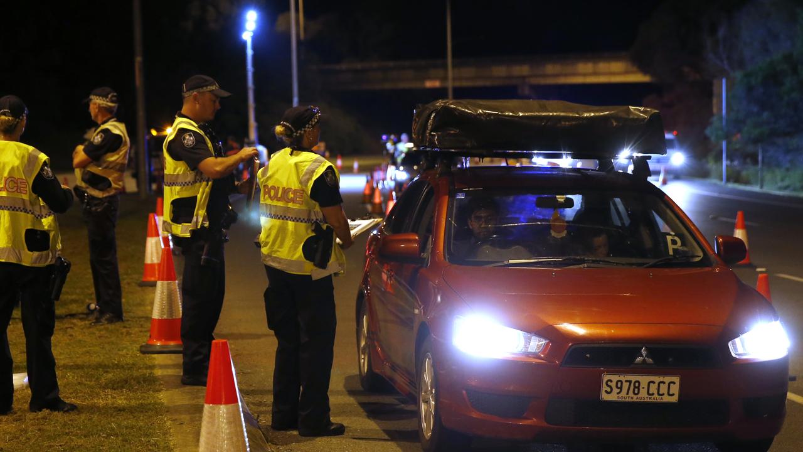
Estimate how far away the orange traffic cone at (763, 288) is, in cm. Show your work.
Edge pixels: (765, 272), (768, 300)
Actual size ≈ 21.5 cm
Size in pixels = √((768 − 765)² + (300 − 272)²) = 28 px
Focal length ≈ 1190 px
Depth = focal length × actual size / size in pixels = 1190 × 21.5 / 28 = 913.8 cm
